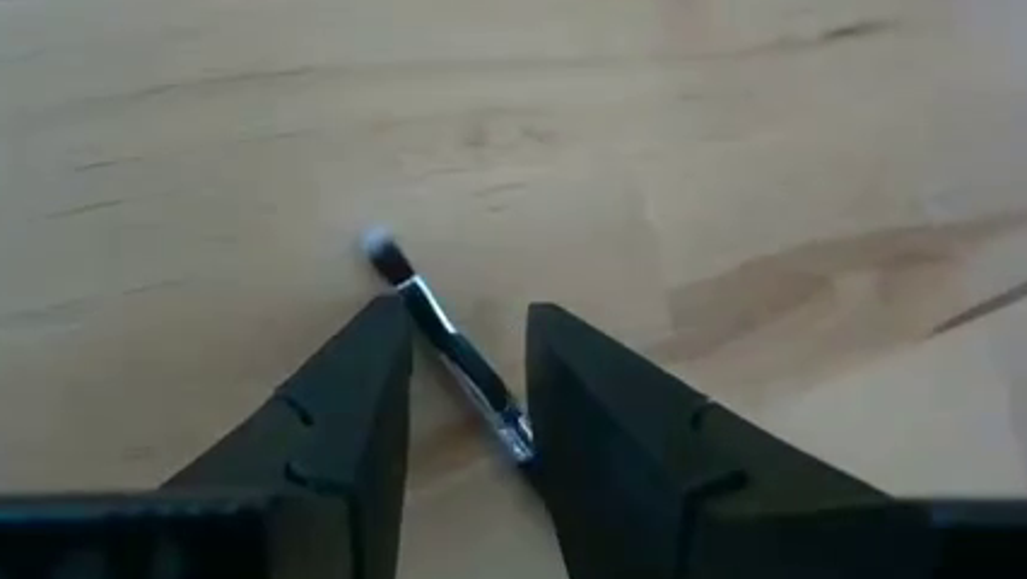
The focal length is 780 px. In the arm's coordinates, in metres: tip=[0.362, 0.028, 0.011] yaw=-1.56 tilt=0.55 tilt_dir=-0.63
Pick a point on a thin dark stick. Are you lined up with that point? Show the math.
Thin dark stick: at (442, 336)
Where the gripper would land: (464, 332)
Offset right in the picture ≈ -0.003 m
Offset up in the picture ≈ -0.001 m
Picture right, in the arm's axes = (cos(yaw), sin(yaw)) = (cos(-1.56), sin(-1.56)) = (0.011, -1.000)
Picture up, in the arm's axes = (-sin(yaw), cos(yaw)) = (1.000, 0.011)
Move = offset right × picture right + offset up × picture up = -0.003 × (0.011, -1.000) + (-0.001) × (1.000, 0.011) = (-0.001, 0.003) m
Target = tip + move = (0.362, 0.028) + (-0.001, 0.003) = (0.361, 0.031) m
Length of the move = √((-0.001)² + 0.003²) = 0.003 m
Lined up (within 0.02 m)? 0.003 < 0.02, so yes
